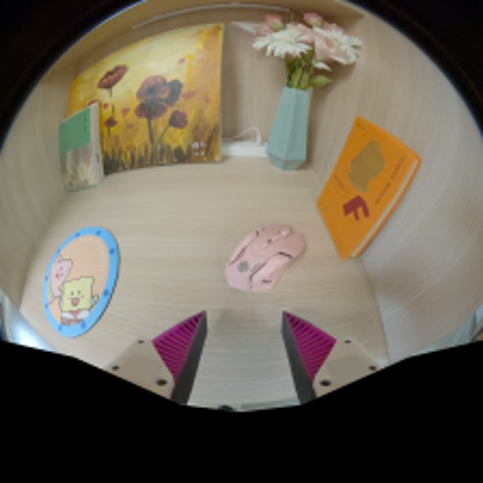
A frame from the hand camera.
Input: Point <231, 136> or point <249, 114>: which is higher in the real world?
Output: Point <249, 114>.
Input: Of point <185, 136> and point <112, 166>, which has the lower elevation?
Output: Point <112, 166>.
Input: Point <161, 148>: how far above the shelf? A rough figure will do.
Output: 53 millimetres.
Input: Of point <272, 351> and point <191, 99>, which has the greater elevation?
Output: Point <191, 99>.
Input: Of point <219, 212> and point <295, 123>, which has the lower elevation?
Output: Point <219, 212>.
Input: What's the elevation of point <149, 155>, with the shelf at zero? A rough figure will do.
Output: 37 millimetres.
